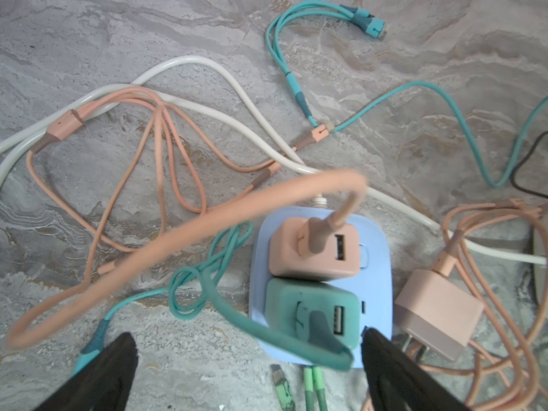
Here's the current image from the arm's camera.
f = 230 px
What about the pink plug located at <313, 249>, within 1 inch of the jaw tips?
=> no
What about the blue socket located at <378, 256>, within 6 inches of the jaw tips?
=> yes
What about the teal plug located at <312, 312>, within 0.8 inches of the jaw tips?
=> no
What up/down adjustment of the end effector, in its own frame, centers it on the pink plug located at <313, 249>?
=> up 1.1 inches
